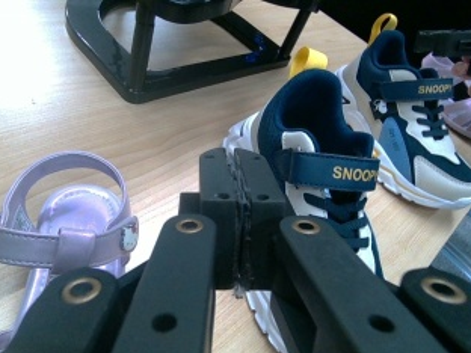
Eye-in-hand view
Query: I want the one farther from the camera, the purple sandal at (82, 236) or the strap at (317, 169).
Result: Probably the strap.
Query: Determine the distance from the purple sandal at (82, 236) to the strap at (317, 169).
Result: 132 millimetres or so.
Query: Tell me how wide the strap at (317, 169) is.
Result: 20 millimetres wide.
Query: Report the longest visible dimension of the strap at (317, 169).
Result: Maybe 61 millimetres.
